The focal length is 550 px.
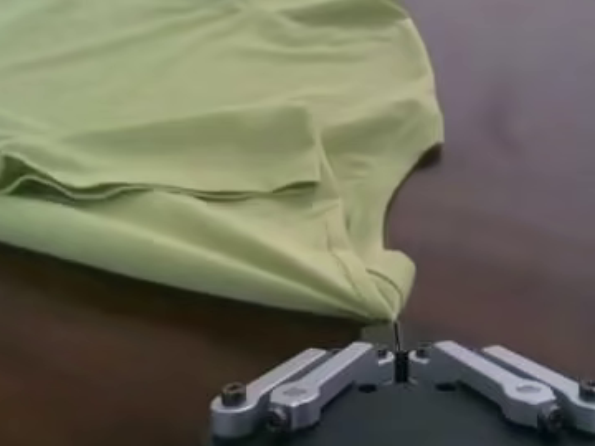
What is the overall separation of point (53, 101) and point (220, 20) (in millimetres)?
138

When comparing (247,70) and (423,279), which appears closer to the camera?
(423,279)

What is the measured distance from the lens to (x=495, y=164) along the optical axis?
0.31 metres

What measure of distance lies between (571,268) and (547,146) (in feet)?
0.30

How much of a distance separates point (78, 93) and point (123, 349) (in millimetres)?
205

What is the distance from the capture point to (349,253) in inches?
10.51

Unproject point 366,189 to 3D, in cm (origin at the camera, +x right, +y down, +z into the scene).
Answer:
(3.9, -1.9, 30.1)

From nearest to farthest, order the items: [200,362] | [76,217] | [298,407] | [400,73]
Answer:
[298,407] < [200,362] < [76,217] < [400,73]

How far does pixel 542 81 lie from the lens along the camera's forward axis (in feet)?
1.16

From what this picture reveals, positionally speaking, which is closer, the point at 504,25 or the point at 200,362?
the point at 200,362

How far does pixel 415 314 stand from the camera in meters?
0.25

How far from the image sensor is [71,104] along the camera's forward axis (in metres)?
0.38

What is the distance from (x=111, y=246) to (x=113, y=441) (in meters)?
0.09

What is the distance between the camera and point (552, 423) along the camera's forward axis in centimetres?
13.6

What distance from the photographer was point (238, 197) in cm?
30.5

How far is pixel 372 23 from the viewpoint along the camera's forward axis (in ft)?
1.37

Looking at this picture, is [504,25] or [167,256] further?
[504,25]

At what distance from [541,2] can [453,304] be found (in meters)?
0.31

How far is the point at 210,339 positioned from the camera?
0.26 m

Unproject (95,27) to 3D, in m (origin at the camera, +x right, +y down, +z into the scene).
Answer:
(-0.158, -0.155, 0.448)

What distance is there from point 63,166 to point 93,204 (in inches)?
1.44

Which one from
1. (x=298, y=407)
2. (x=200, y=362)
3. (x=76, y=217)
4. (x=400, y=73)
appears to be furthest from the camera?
(x=400, y=73)

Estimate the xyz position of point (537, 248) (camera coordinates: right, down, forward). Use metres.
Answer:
(0.122, 0.013, 0.264)
